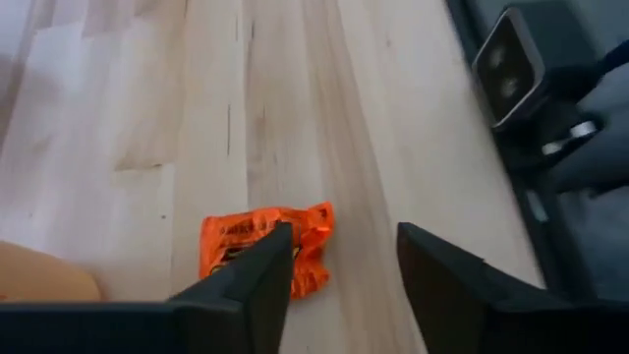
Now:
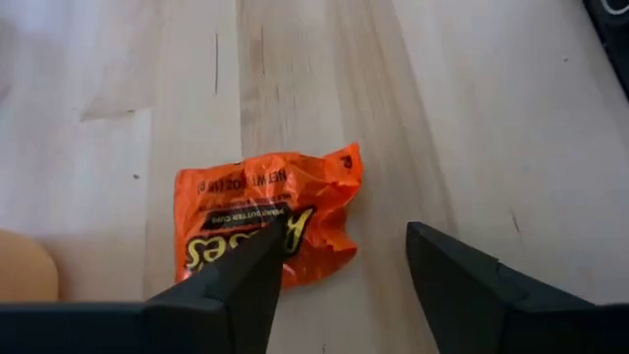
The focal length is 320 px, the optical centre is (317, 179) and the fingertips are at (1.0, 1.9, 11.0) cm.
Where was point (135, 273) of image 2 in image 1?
[163, 291]
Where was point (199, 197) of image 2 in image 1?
[220, 237]
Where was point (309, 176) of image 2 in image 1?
[297, 224]
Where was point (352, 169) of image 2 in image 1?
[327, 219]
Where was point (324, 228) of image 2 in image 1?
[307, 260]
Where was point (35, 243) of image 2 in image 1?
[76, 267]
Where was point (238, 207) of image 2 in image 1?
[247, 245]
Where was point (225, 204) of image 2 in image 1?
[238, 243]
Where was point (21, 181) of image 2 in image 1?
[62, 216]
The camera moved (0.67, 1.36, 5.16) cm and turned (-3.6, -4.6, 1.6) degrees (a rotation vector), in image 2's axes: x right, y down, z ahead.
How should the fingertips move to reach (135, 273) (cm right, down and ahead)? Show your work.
Match in image 1: (163, 291)
Lens distortion: small
Corrected for the turn = (163, 291) rotated by (3.6, 4.6, -1.6) degrees = (199, 269)
Disparity in x = 199 - 135 = 64 px
Pixels from centre = 199 - 317 = -118 px
Depth = (focal length * move right - pixels from centre * move ahead) / disparity = (320 * 0.67 - (-118) * 5.16) / 64 = (214.4 - (-608.88)) / 64 = 823.28 / 64 = 12.9 cm
Right of the camera = (x - centre x) * depth / focal length = (135 - 317) * 12.9 / 320 = -7.3 cm
Down from the camera = (y - centre y) * depth / focal length = (273 - 179) * 12.9 / 320 = 3.8 cm
From the fingertips = (right, down, depth) - fingertips = (-7.3, 3.8, 12.9) - (1.0, 1.9, 11.0) = (-8.3, 1.9, 1.9) cm
Is that point where the fingertips would close? no
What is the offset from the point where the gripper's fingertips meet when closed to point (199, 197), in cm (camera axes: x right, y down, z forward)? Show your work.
Match in image 1: (220, 237)
Lens distortion: small
Corrected for the turn = (220, 237) rotated by (3.6, 4.6, -1.6) degrees = (250, 218)
Disparity in x = 250 - 199 = 51 px
Pixels from centre = 250 - 317 = -67 px
Depth = (focal length * move right - pixels from centre * move ahead) / disparity = (320 * 0.67 - (-67) * 5.16) / 51 = (214.4 - (-345.72)) / 51 = 560.12 / 51 = 11.0 cm
Right of the camera = (x - centre x) * depth / focal length = (199 - 317) * 11.0 / 320 = -4.1 cm
Down from the camera = (y - centre y) * depth / focal length = (197 - 179) * 11.0 / 320 = 0.6 cm
From the fingertips = (right, down, depth) - fingertips = (-4.1, 0.6, 11.0) - (1.0, 1.9, 11.0) = (-5.1, -1.3, 0.0) cm
Is that point where the fingertips would close? no
